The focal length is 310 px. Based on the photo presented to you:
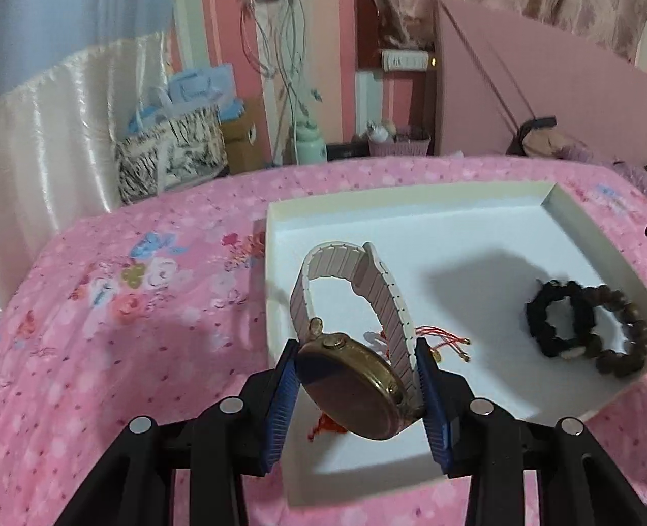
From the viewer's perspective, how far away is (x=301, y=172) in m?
0.371

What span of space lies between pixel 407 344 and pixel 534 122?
111.2 cm

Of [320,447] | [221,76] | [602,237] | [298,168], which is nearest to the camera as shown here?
[320,447]

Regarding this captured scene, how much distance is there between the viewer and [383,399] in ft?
0.290

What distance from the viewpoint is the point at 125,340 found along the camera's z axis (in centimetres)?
21.5

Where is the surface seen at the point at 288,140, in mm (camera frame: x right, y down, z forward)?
(-120, -397, 967)

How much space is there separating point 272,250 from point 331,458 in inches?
6.30

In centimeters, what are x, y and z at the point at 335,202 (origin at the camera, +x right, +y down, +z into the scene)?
(1.1, -5.6, 28.5)

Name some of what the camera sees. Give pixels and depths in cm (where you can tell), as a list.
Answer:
- white shallow box (457, 230): 28.5 cm
- pink floral bed (126, 352): 20.7 cm
- pale link band (386, 304)

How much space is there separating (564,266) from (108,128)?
25.69 inches

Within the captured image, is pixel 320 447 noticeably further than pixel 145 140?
No

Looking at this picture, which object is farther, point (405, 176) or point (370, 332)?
point (405, 176)

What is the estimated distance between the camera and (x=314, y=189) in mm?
342

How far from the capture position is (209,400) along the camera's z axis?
0.186m

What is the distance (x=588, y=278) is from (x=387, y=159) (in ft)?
0.902

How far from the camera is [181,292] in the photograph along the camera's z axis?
25.1cm

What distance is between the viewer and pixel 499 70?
73.5 centimetres

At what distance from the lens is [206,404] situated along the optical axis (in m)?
0.183
